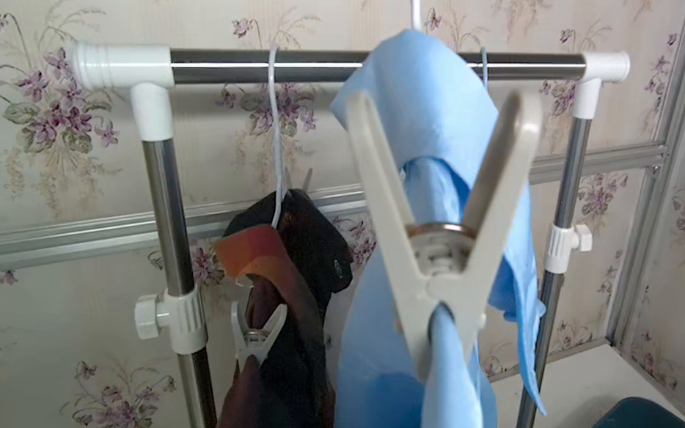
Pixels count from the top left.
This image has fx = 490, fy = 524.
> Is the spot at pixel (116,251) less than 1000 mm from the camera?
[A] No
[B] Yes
B
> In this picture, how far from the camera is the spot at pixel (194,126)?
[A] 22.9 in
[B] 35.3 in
A
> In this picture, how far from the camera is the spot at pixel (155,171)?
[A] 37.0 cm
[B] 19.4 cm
A
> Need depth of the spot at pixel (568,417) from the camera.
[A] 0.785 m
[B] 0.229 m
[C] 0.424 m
A
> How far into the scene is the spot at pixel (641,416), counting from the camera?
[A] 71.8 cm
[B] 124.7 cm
A
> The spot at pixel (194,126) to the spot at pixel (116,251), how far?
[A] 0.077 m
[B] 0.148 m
B
